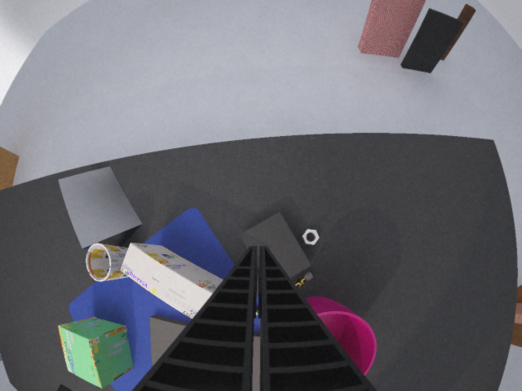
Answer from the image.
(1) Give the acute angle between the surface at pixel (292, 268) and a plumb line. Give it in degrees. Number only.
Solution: 90
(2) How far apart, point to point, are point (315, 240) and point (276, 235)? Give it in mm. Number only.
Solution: 44
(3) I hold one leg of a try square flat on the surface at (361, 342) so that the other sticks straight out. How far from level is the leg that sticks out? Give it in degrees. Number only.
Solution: 1
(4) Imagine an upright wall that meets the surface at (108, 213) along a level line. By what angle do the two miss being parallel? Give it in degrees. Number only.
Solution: 42
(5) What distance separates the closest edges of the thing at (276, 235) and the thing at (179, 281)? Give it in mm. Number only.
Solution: 24
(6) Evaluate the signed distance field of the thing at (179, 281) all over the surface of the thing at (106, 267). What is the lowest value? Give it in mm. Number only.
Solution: 19
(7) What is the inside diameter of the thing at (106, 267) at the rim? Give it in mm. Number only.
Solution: 40
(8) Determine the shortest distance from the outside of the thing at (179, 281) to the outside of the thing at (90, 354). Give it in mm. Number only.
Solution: 103
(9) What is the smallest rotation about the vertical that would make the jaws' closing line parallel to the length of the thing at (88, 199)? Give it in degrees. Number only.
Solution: 46
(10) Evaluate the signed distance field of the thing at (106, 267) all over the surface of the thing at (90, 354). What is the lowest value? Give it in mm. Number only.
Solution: 72
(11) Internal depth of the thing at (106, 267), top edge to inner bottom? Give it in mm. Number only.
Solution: 59
